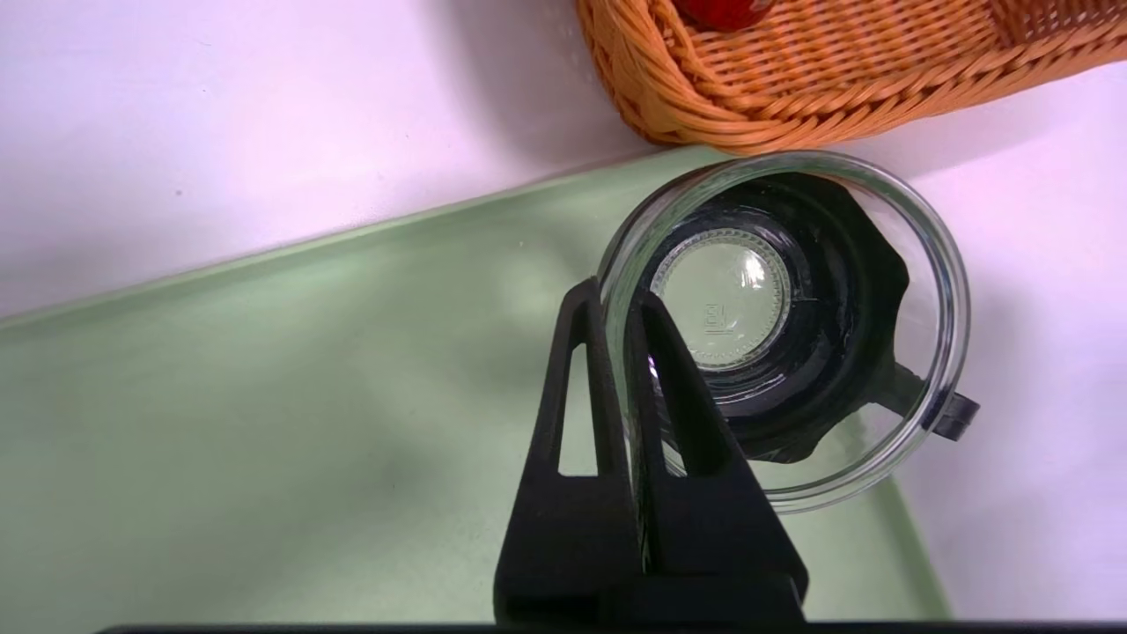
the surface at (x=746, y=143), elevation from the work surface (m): 0.066
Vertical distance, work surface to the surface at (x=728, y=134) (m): 0.066
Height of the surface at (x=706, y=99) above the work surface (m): 0.065
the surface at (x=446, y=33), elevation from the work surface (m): 0.000
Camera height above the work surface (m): 0.215
